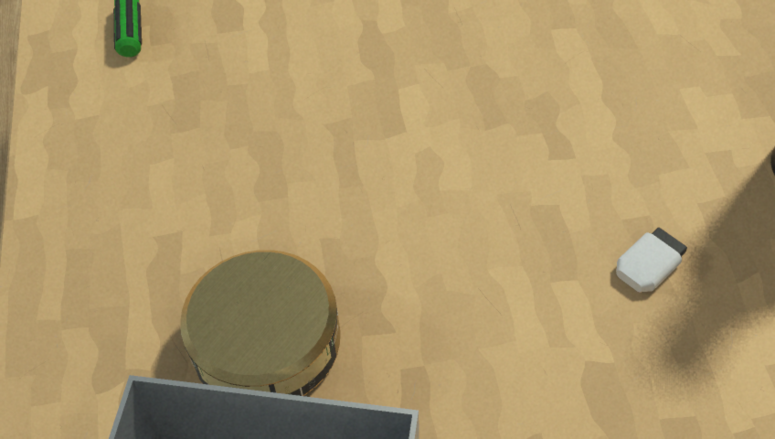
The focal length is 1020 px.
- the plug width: 3 cm.
